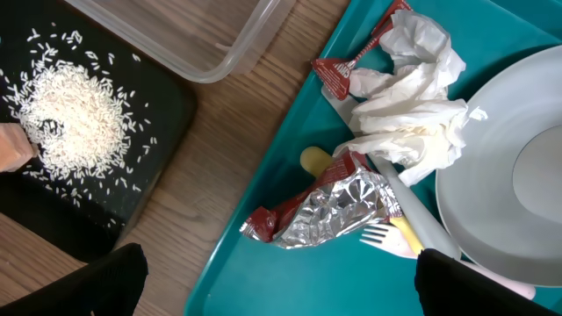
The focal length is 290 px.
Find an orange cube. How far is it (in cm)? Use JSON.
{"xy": [13, 144], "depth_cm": 25.6}
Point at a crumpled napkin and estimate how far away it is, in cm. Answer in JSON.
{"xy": [413, 114], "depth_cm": 17.9}
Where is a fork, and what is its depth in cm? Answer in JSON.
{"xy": [381, 237], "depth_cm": 24.9}
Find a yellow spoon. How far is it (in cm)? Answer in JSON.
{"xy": [313, 160], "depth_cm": 24.4}
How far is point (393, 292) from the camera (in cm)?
26.5
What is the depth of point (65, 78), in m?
0.26
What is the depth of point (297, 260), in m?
0.27
